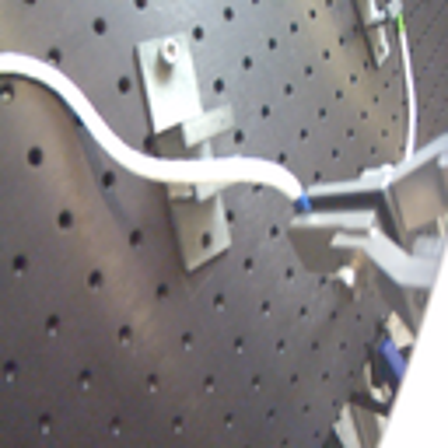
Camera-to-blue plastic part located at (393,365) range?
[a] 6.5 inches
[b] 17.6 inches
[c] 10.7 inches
[c]
